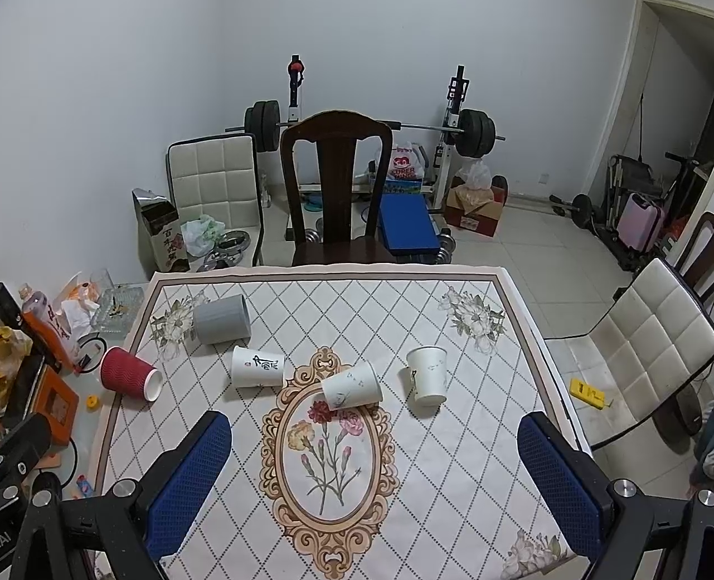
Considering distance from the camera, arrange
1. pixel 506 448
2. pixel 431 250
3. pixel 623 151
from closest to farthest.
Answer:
pixel 506 448
pixel 431 250
pixel 623 151

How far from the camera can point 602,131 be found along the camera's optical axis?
2.242 metres

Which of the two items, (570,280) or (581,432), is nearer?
(581,432)

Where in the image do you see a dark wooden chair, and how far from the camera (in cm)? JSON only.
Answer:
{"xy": [336, 188], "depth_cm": 133.3}

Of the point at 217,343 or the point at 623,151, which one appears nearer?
the point at 217,343

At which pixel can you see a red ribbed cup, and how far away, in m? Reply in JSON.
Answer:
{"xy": [130, 373], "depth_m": 0.509}

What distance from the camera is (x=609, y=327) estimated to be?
98.7 centimetres

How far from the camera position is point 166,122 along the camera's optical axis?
4.064 ft

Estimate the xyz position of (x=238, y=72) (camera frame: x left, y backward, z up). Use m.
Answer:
(0.806, -1.884, 1.480)

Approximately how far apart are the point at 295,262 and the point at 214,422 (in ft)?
4.330

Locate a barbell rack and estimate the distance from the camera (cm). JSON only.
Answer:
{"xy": [453, 104], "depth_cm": 190.4}

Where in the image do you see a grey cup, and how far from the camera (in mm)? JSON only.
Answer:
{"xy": [222, 317], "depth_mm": 609}

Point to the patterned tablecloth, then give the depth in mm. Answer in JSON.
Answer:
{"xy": [422, 495], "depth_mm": 455}

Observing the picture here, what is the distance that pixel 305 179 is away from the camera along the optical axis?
2495mm

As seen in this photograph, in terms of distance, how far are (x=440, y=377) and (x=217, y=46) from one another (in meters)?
2.305

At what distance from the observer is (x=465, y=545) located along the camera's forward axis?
0.391 m

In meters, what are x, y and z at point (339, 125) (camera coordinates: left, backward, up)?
(0.070, -1.197, 0.623)

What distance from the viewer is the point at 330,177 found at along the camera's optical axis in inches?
51.40

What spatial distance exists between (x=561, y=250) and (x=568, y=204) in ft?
2.574

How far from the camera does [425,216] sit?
77.92 inches

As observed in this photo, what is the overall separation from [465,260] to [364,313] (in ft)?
5.014

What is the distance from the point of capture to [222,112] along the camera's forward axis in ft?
6.540
